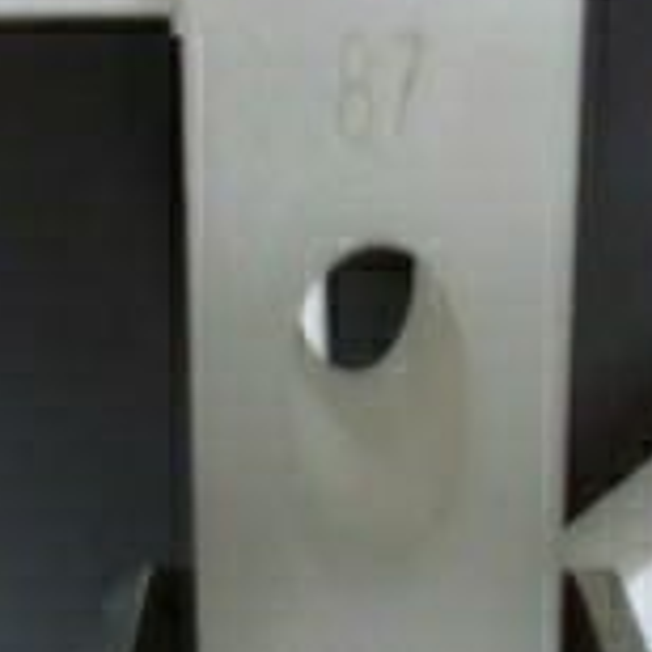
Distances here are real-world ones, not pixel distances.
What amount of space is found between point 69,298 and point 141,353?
26 millimetres

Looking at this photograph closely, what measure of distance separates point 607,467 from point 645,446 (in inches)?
0.57

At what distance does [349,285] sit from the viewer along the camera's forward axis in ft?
0.757

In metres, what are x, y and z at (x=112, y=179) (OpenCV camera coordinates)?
(-0.071, -0.027, 0.218)

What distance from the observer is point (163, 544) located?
0.241 meters

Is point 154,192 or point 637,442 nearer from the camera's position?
point 154,192

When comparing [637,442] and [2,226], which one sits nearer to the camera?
[2,226]

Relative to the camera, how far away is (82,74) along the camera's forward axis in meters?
0.212

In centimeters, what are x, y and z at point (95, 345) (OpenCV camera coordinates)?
(-7.9, 0.4, 22.7)

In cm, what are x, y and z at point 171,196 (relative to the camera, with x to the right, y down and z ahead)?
(-5.2, -2.4, 22.1)

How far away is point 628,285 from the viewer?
23.8cm

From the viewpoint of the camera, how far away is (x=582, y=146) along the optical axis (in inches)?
8.99

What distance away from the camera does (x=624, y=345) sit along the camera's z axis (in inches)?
9.49

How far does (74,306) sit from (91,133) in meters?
0.034

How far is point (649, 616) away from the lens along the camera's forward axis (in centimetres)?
22.9

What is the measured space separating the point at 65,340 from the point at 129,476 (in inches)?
1.35

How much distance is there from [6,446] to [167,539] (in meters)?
0.058

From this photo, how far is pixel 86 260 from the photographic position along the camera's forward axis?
22.2 cm

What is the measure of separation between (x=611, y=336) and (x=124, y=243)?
0.170 metres

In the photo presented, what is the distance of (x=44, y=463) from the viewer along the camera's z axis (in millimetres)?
232
